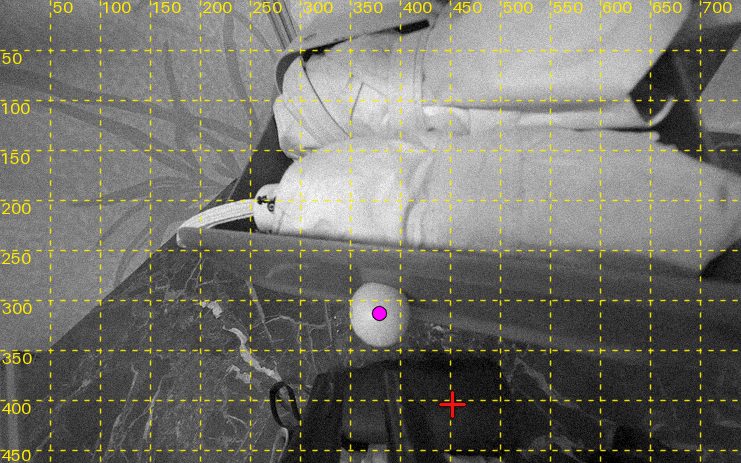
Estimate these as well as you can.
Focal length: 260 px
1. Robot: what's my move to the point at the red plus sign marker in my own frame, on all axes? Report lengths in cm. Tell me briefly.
6.1 cm right, 9.0 cm down and 4.9 cm forward in the gripper frame.
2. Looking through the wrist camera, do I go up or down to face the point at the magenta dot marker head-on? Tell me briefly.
Shift up, then it points at the point at the magenta dot marker.
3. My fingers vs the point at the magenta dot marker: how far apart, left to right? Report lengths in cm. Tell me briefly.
Roughly 0.6 cm right for the point at the magenta dot marker.
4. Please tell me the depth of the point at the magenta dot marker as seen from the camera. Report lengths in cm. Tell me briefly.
Around 9.4 cm.
